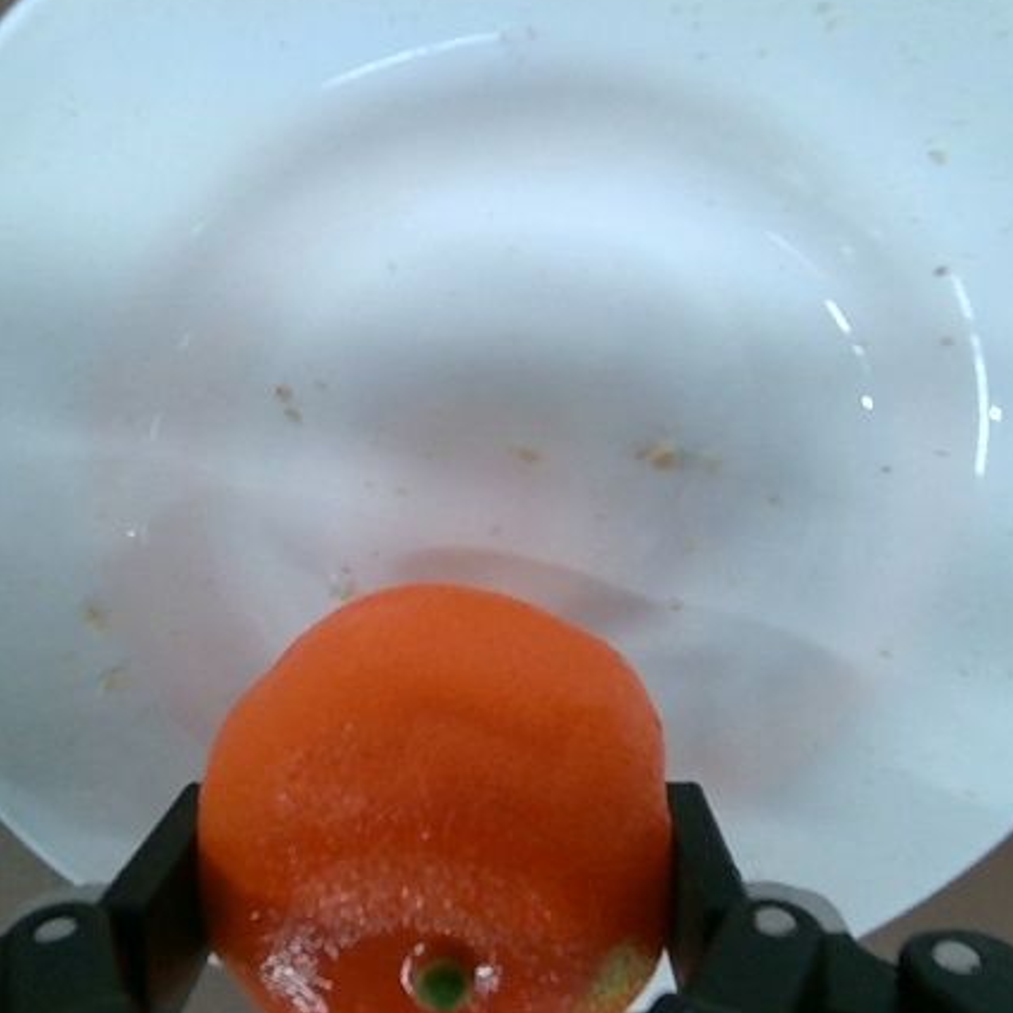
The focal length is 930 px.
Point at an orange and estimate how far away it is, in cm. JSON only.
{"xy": [437, 830], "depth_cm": 12.0}
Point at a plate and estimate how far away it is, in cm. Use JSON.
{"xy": [701, 270], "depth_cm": 15.4}
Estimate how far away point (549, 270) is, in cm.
15.4
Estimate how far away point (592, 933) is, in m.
0.122
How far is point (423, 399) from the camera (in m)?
0.160
